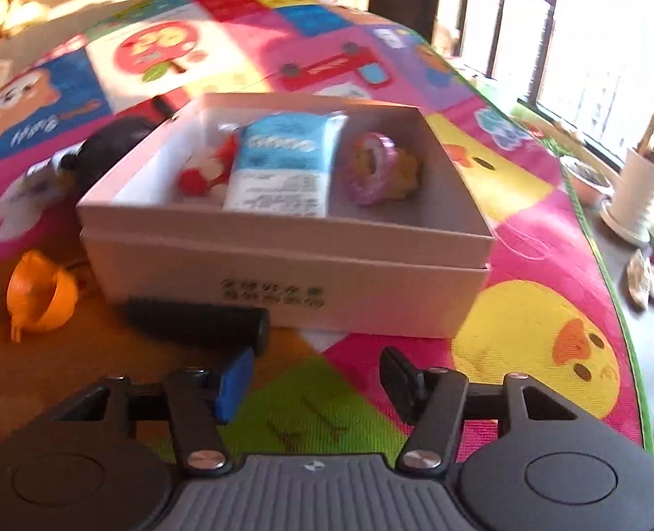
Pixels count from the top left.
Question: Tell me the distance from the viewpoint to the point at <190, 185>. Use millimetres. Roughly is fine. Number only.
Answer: 255

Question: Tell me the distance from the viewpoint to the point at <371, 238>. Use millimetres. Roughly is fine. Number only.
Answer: 149

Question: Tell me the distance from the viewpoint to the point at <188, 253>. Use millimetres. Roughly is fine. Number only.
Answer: 155

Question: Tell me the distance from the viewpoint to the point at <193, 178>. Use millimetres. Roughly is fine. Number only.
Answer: 253

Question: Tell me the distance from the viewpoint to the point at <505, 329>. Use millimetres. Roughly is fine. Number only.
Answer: 197

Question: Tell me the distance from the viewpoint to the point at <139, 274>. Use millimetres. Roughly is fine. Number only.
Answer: 166

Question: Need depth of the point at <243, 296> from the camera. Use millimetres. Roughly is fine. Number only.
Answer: 171

